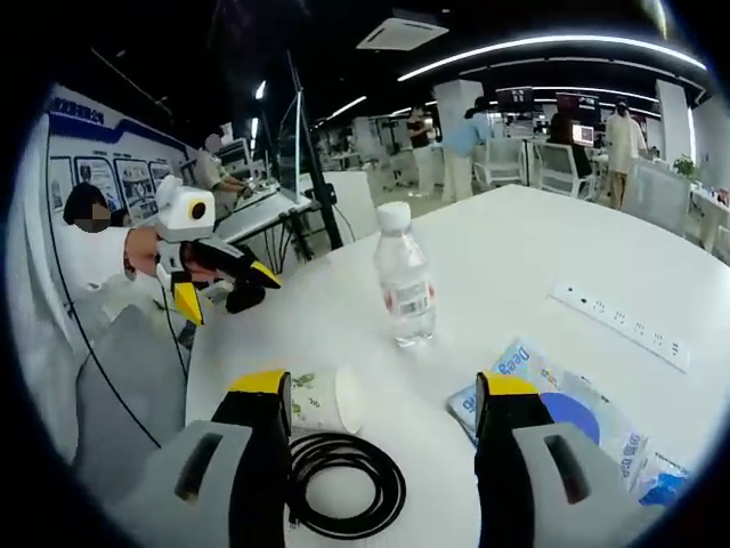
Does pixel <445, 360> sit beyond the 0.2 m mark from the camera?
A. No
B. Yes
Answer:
B
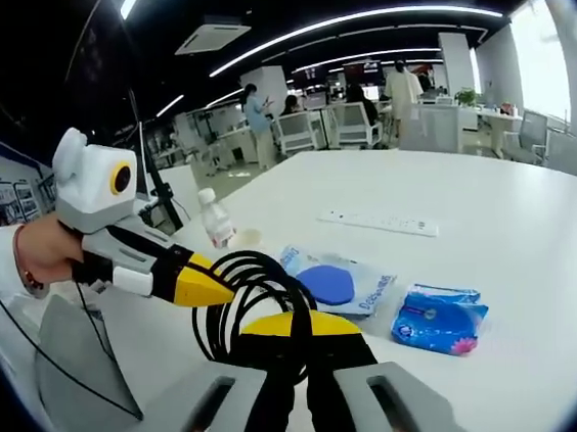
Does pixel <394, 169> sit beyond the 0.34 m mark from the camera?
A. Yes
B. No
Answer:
A
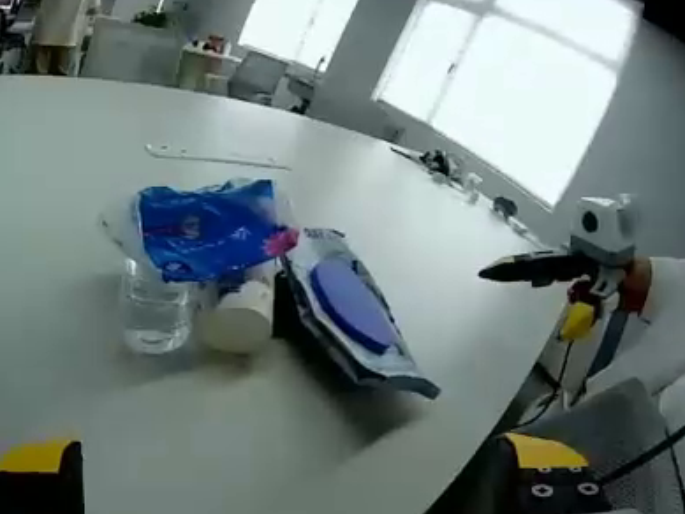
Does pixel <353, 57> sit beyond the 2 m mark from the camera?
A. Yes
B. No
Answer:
A
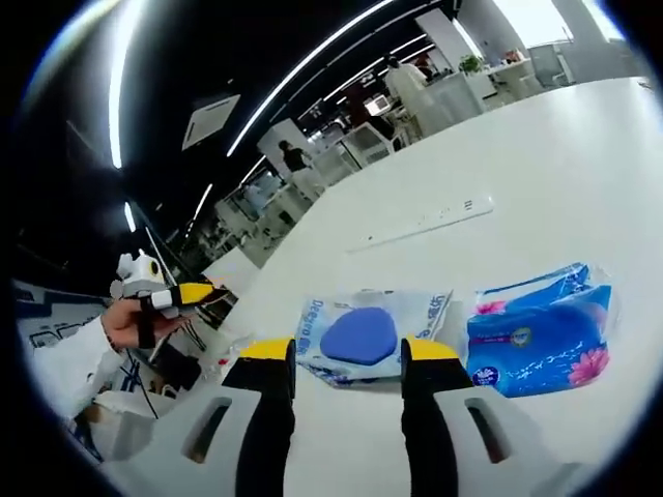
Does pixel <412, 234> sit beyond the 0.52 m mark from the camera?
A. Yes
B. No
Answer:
B
